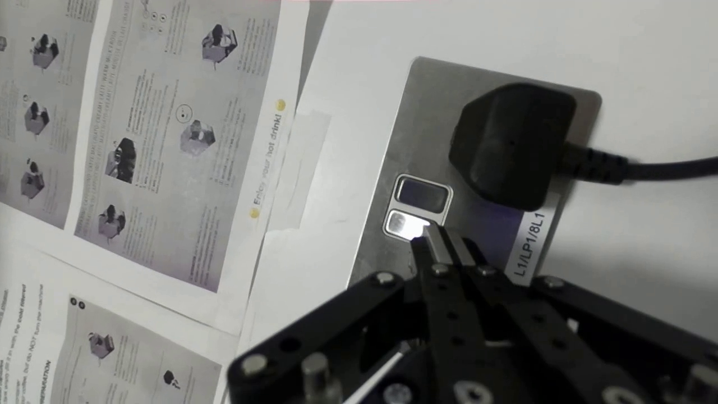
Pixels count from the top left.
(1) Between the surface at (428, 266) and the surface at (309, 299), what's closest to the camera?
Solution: the surface at (428, 266)
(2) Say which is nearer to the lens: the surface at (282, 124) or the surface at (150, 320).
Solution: the surface at (282, 124)
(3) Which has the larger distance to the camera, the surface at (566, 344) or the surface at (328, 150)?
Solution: the surface at (328, 150)
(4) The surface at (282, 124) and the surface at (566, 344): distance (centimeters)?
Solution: approx. 17.3 cm
